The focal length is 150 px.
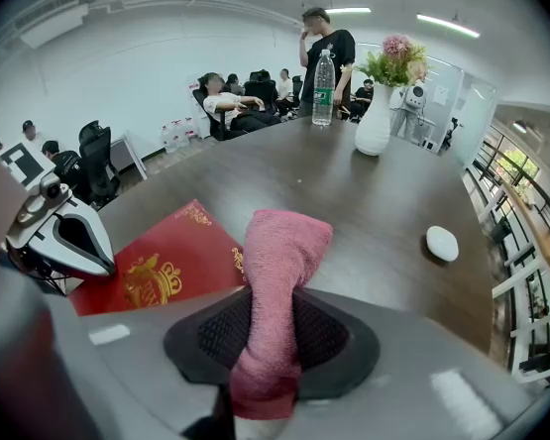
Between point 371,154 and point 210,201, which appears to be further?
point 371,154

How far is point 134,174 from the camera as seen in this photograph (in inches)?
73.37

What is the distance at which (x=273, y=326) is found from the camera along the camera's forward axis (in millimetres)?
85

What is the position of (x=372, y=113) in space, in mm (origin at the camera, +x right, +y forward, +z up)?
(272, 318, 293)

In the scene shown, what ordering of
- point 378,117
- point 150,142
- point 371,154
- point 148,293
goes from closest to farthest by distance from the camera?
point 148,293
point 378,117
point 371,154
point 150,142

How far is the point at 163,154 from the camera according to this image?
2328 millimetres

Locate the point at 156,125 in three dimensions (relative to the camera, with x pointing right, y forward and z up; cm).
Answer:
(-215.0, 197.2, 170.1)

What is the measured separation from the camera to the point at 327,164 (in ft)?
1.145

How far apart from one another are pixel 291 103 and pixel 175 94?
2.446 m

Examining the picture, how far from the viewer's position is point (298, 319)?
0.287ft

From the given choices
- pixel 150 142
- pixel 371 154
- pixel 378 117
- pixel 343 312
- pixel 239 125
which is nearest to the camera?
pixel 343 312

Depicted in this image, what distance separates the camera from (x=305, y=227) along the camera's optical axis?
4.76 inches

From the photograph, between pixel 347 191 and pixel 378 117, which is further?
pixel 378 117

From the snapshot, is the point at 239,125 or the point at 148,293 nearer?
the point at 148,293

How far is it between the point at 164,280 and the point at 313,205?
233mm

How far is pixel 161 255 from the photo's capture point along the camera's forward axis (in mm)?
138

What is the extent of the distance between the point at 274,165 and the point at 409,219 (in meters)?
0.311

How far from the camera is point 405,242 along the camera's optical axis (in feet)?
0.632

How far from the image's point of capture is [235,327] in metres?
0.075

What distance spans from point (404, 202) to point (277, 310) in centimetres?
32.6

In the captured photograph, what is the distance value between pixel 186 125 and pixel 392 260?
3.468 m

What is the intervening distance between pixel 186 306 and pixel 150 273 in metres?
0.106

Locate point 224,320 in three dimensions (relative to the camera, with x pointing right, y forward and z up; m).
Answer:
(-0.025, 0.066, -0.052)
